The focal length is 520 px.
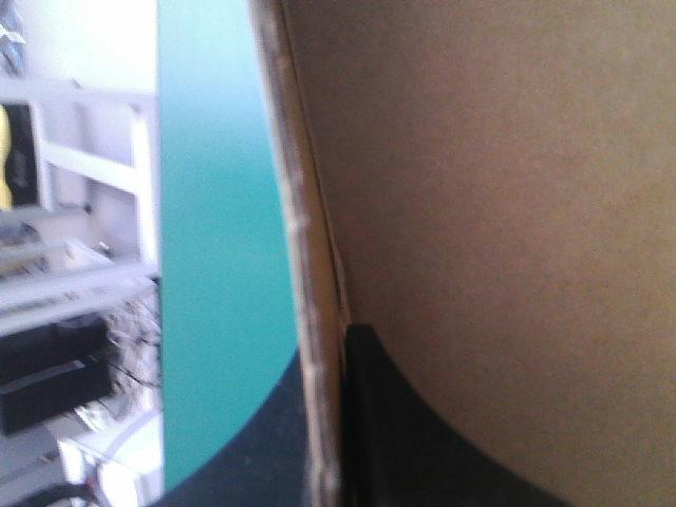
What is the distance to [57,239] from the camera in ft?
11.13

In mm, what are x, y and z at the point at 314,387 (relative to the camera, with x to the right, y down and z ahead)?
(-3, 27, 89)

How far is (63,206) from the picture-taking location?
10.626ft

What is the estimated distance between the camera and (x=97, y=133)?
2.71 metres

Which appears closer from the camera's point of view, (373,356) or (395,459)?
(395,459)

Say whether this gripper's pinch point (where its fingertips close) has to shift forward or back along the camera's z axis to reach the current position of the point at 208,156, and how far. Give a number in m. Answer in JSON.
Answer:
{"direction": "forward", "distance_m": 0.296}

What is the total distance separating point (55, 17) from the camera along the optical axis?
2.79 m

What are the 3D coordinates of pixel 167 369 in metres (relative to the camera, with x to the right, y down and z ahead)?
(-0.162, 0.138, 0.511)

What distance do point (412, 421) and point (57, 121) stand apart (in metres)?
3.39

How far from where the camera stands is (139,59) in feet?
7.53

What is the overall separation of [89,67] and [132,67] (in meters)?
0.43

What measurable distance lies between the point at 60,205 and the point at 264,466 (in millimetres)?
3601

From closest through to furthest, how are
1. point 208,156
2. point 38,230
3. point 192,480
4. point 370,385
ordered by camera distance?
point 192,480 → point 370,385 → point 208,156 → point 38,230

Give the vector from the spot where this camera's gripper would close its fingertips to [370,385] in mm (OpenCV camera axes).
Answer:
(4, -5, -31)

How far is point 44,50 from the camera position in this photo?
9.726 feet

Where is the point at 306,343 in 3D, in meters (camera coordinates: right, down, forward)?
(-0.006, 0.023, 0.105)

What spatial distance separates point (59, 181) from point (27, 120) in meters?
0.40

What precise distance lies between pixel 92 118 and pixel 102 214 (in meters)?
0.54

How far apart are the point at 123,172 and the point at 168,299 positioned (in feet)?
7.26

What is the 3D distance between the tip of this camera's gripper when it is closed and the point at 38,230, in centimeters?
379.4

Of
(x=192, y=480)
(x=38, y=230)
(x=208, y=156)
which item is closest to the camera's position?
(x=192, y=480)

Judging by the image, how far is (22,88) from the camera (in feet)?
5.22

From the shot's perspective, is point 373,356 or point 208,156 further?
point 208,156

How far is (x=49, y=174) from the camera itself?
3.14 meters

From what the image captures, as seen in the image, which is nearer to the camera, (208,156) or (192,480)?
(192,480)

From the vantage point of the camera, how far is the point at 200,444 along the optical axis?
492 millimetres
